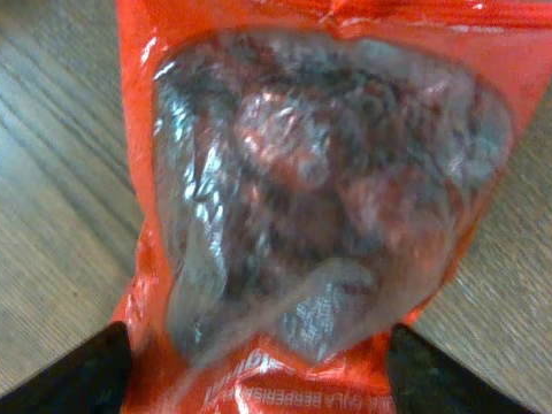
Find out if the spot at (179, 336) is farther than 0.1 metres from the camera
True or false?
False

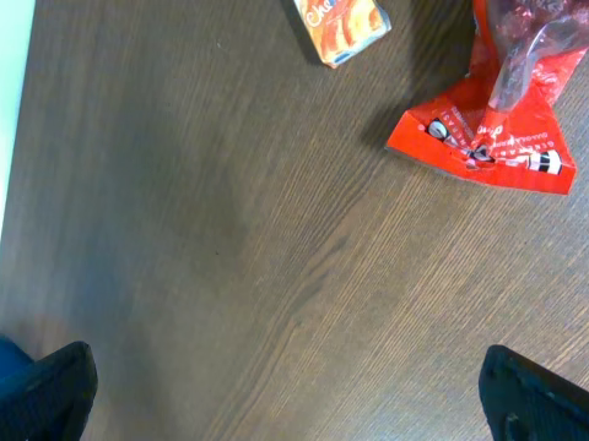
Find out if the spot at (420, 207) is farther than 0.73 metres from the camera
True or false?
False

